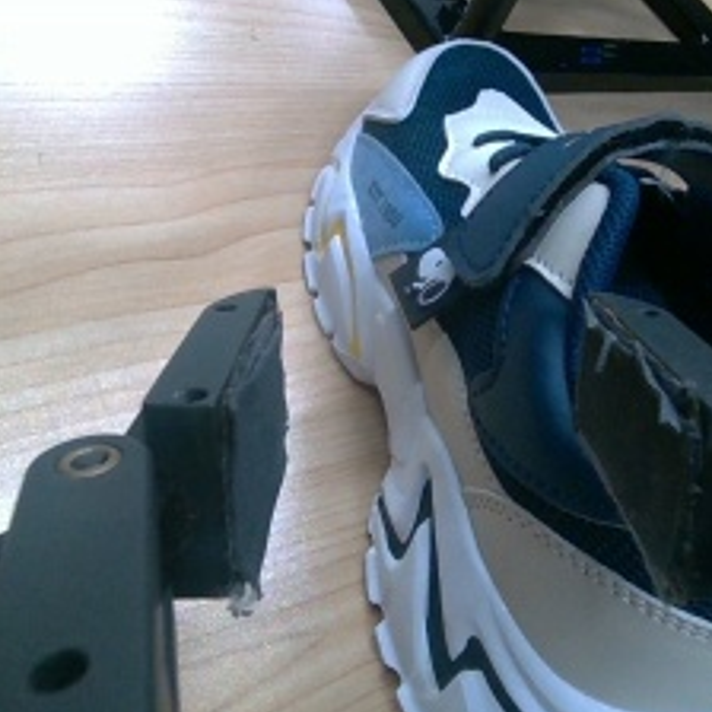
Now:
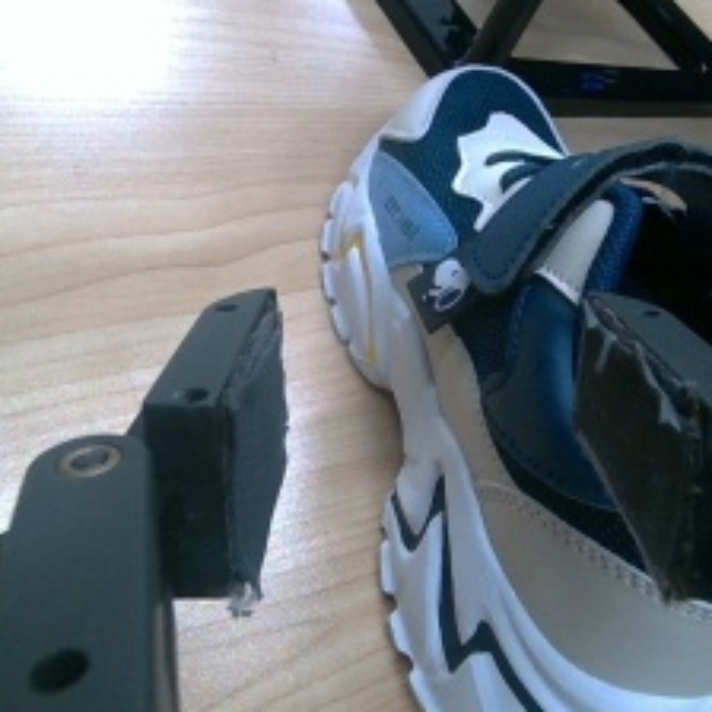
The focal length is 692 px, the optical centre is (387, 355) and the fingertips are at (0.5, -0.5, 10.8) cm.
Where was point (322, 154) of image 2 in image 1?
[304, 137]
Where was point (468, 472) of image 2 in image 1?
[456, 476]
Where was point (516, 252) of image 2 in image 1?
[504, 241]
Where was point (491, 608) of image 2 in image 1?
[481, 623]
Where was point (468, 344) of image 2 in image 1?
[455, 341]
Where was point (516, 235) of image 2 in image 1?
[504, 222]
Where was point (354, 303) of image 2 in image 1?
[337, 295]
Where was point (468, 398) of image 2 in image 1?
[455, 398]
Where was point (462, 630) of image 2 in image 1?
[451, 645]
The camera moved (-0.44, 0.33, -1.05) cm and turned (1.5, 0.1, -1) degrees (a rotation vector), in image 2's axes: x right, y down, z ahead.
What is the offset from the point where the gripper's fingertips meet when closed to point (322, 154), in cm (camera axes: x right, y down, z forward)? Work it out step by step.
Match in image 1: (304, 137)
Lens distortion: small
Without the rotation = (304, 137) rotated by (-1.5, -0.1, 1) degrees = (307, 155)
Disparity in x = 307 − 322 = -15 px
Pixels from centre = 307 − 387 = -80 px
Depth = (focal length × move right − pixels from centre × move ahead) / disparity = (692 × (-0.44) − (-80) × (-1.05)) / (-15) = (-304.48 − 84) / (-15) = -388.48 / (-15) = 25.9 cm
Right of the camera = (x − centre x) × depth / focal length = (322 − 387) × 25.9 / 692 = -2.4 cm
Down from the camera = (y − centre y) × depth / focal length = (154 − 355) × 25.9 / 692 = -7.5 cm
Offset = (right, down, depth) − fingertips = (-2.4, -7.5, 25.9) − (0.5, -0.5, 10.8) = (-2.9, -7.0, 15.1) cm
Would closing now pinch that exact spot? no
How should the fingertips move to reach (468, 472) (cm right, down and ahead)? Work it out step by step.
Match in image 1: (456, 476)
Lens distortion: small
Without the rotation = (456, 476) rotated by (-1.5, -0.1, 1) degrees = (453, 496)
Disparity in y = 496 − 472 = 24 px
Pixels from centre = 496 − 355 = 141 px
Depth = (focal length × move down − pixels from centre × move ahead) / disparity = (692 × 0.33 − 141 × (-1.05)) / 24 = (228.36 − (-148.05)) / 24 = 376.41 / 24 = 15.7 cm
Right of the camera = (x − centre x) × depth / focal length = (468 − 387) × 15.7 / 692 = 1.8 cm
Down from the camera = (y − centre y) × depth / focal length = (472 − 355) × 15.7 / 692 = 2.7 cm
Offset = (right, down, depth) − fingertips = (1.8, 2.7, 15.7) − (0.5, -0.5, 10.8) = (1.3, 3.2, 4.9) cm
Would closing now pinch that exact spot? no
